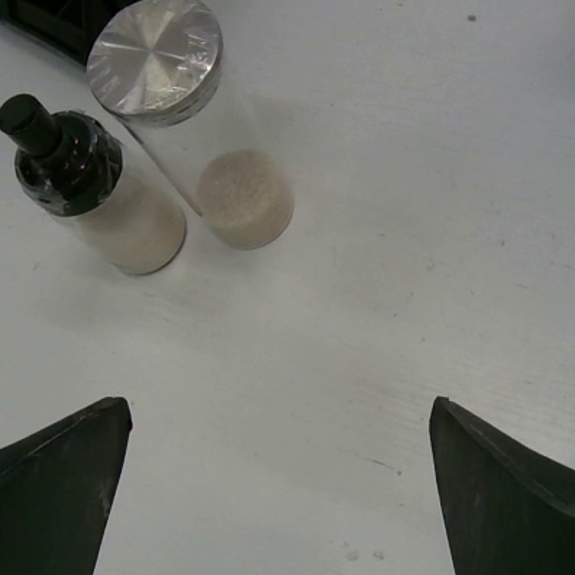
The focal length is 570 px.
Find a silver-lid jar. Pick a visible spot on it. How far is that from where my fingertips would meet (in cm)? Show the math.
Where the fingertips would meet: at (277, 412), depth ≈ 14.9 cm
Silver-lid jar: at (158, 71), depth ≈ 26.1 cm
Ahead = object depth − fingertip depth = 26.1 − 14.9 = 11.2 cm
Right of the fingertips ≈ -6.0 cm
Down from the fingertips ≈ -14.5 cm
Distance = √(ahead² + right² + down²) = √(11.2² + (-6.0)² + (-14.5)²) = 19.3 cm
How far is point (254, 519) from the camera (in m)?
0.349
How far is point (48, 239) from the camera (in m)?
0.444
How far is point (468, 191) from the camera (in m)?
0.375
